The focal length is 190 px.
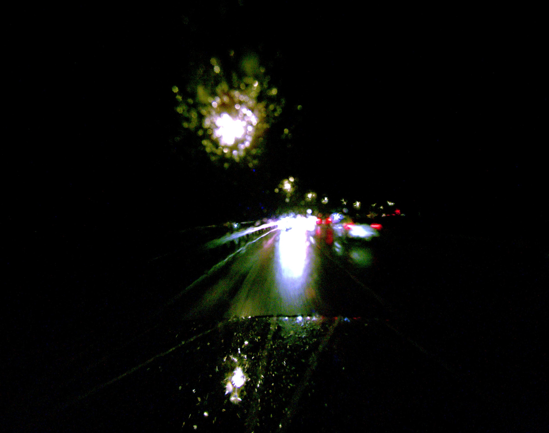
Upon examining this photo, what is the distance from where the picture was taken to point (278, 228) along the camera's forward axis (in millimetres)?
24630

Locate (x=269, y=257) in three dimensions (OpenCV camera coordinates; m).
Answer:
(-0.25, 1.61, 7.92)

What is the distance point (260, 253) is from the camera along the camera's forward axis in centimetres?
905

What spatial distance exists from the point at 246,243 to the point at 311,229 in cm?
1229

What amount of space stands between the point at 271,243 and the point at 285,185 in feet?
109

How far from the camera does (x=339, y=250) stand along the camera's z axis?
30.3 ft

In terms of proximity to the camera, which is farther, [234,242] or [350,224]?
[234,242]

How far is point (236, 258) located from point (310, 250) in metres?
3.55

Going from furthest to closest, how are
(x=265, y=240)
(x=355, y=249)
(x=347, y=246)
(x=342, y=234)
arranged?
(x=265, y=240) → (x=342, y=234) → (x=347, y=246) → (x=355, y=249)

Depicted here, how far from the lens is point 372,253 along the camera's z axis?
353 inches

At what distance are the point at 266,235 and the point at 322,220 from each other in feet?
27.3

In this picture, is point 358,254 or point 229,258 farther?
point 358,254

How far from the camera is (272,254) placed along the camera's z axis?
343 inches

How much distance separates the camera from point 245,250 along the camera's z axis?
32.5 ft

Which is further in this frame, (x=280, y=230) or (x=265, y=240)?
(x=280, y=230)

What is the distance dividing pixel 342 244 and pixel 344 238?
2.12 feet

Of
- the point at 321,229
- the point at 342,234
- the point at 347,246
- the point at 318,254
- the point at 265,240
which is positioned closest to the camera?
the point at 318,254

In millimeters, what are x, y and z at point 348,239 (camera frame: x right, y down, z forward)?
(3710, 1070, 9854)

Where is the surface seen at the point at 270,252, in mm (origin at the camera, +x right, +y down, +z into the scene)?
(-230, 1622, 9117)

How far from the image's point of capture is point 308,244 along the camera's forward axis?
446 inches

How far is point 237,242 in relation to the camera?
12319 millimetres

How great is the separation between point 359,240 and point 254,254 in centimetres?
496

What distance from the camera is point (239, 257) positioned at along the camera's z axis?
317 inches
